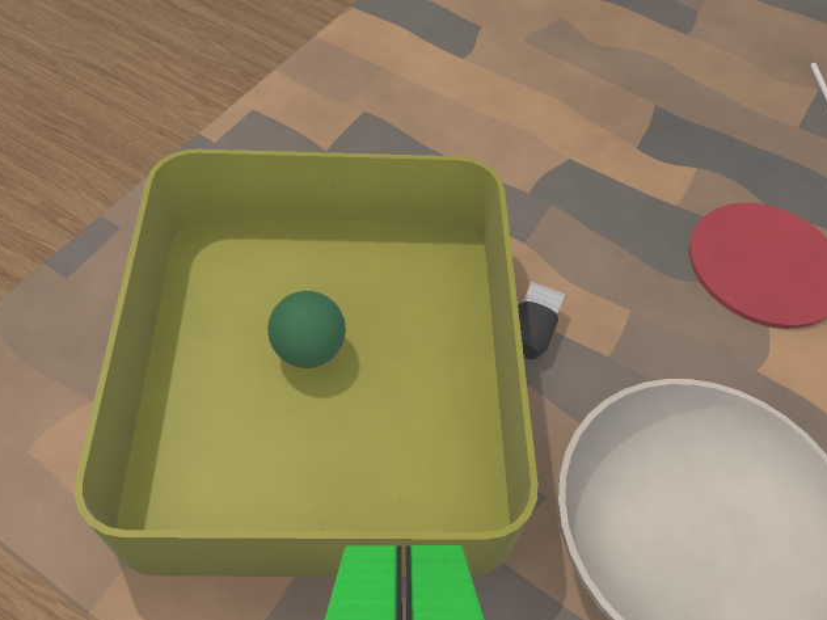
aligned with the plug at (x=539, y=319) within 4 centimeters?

nope

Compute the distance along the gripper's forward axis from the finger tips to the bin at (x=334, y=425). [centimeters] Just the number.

25

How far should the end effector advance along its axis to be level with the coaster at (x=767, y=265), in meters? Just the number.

0.34

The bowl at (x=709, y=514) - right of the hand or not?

yep

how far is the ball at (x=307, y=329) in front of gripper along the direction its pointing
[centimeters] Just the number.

25

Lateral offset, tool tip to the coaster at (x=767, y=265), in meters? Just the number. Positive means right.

+0.22

